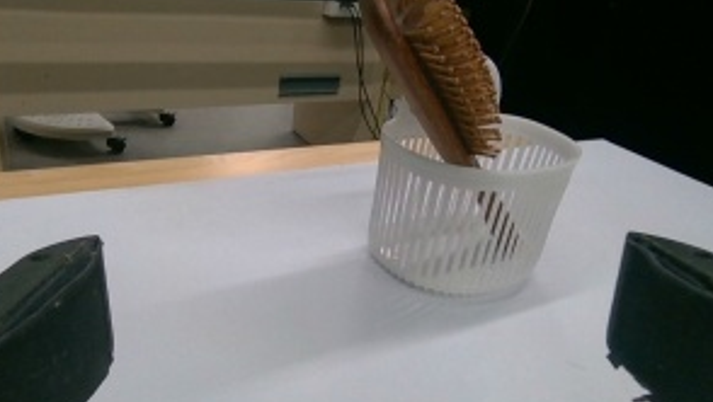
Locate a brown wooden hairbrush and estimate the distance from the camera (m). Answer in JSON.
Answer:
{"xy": [428, 47], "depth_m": 0.256}

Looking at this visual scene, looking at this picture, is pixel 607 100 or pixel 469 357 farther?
pixel 607 100

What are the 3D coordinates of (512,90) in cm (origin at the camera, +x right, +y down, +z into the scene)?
(44.5, -31.6, 158.3)

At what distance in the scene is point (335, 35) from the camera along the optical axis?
5.277 feet

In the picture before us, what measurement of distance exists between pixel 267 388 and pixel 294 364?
2.2 cm

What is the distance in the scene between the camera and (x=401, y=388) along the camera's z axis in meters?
0.270

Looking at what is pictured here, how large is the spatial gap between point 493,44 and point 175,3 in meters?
0.869

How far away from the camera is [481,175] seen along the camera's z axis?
30.5cm

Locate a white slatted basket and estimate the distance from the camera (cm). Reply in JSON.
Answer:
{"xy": [466, 216], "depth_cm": 31.8}

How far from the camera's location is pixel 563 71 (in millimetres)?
1631

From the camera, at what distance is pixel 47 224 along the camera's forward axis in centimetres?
34.7

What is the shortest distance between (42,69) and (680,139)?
158.7 cm

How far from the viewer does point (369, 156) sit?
0.604 metres

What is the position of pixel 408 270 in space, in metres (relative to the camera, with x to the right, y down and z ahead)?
(0.033, 0.046, 0.348)

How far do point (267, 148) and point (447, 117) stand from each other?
184.7cm

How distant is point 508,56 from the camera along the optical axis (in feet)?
4.968

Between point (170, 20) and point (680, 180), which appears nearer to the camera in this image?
point (680, 180)

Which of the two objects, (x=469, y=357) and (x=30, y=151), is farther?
(x=30, y=151)

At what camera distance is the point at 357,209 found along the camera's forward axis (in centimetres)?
44.3
